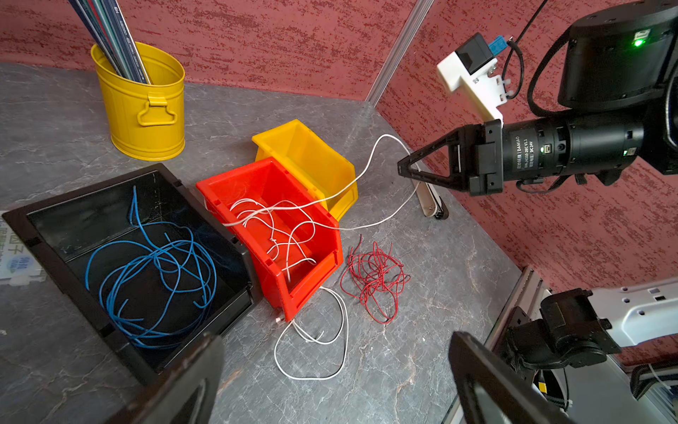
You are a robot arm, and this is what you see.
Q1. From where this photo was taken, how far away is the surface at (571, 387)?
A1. 46 cm

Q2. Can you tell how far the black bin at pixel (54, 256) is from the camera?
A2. 18 cm

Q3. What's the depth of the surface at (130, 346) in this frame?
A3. 17 cm

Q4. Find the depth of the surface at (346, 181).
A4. 46 cm

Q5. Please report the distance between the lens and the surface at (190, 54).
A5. 50 cm

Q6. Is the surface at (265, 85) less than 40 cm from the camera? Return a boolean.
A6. false

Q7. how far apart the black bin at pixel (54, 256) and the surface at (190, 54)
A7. 47 cm

